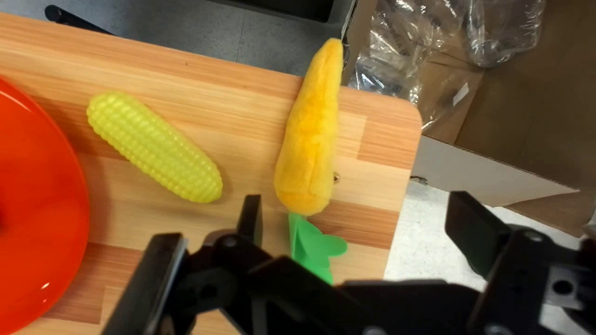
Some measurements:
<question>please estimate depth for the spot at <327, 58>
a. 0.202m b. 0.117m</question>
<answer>a. 0.202m</answer>
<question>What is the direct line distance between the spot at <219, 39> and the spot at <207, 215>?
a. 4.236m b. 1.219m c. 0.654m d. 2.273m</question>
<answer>c. 0.654m</answer>
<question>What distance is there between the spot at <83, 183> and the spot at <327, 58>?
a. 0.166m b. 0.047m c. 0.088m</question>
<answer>a. 0.166m</answer>
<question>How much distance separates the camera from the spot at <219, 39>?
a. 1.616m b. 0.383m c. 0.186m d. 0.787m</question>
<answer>d. 0.787m</answer>
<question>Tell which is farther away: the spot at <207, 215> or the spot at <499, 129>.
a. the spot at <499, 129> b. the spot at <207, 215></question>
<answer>a. the spot at <499, 129></answer>
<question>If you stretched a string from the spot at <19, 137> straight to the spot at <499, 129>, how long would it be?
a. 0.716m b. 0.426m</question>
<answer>a. 0.716m</answer>
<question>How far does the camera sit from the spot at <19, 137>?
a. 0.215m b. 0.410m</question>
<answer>a. 0.215m</answer>
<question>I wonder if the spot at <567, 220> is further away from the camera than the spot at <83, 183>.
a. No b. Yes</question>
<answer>b. Yes</answer>
